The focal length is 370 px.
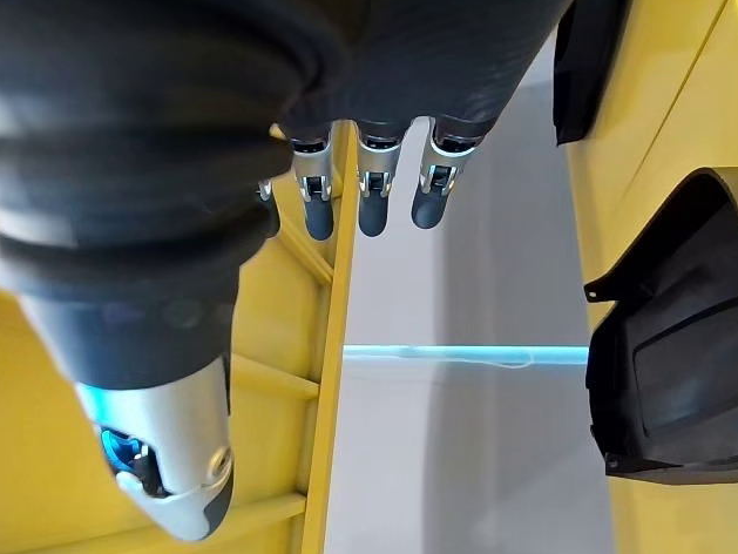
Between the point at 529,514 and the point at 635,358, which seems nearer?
the point at 635,358

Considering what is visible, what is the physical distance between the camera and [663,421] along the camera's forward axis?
259mm

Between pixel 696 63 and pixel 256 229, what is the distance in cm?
32.1

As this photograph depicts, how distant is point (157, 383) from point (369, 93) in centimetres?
7.2

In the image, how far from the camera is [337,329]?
0.56 m

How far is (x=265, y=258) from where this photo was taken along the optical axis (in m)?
0.45

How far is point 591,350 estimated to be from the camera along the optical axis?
0.34m

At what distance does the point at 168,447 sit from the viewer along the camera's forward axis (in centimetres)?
7.3

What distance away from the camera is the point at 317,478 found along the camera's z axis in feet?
1.48

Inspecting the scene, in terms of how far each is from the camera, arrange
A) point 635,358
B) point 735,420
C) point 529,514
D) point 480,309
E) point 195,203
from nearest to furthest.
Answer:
point 195,203 → point 735,420 → point 635,358 → point 529,514 → point 480,309

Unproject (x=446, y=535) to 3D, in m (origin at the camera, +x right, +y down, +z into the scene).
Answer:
(0.148, 0.496, 0.695)

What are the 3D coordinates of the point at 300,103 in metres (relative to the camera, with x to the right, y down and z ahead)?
(-0.015, -0.039, 0.084)

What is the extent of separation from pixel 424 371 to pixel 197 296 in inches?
32.28

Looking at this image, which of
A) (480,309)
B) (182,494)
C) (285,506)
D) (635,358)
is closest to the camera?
(182,494)

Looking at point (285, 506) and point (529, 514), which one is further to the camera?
point (529, 514)

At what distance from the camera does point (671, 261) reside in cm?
23.9

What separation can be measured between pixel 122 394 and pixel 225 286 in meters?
0.03

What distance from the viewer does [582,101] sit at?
443mm

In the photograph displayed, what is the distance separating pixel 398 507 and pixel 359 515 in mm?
87

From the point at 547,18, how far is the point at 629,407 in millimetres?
335

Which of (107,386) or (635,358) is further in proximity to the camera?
(635,358)

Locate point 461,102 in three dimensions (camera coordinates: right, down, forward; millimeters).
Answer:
(21, -39, 86)

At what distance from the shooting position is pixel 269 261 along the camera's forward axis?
0.46 m
